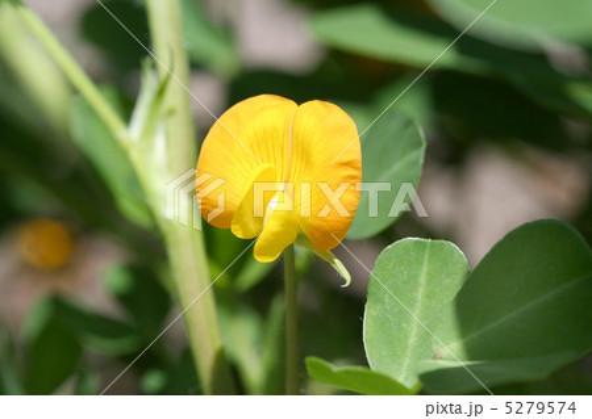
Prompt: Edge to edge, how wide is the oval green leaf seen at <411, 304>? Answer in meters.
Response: Just about 0.008 m.

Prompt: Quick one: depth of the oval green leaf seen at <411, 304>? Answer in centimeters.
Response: 10.2 cm, roughly.

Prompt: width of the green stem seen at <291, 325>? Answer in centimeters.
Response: Something like 0.1 cm.

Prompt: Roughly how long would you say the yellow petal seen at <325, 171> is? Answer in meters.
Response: I'd guess 0.012 m.

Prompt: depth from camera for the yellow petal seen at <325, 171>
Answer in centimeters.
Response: 9.6 cm, roughly.

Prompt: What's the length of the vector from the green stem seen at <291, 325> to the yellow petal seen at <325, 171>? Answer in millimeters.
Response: It's about 16 mm.

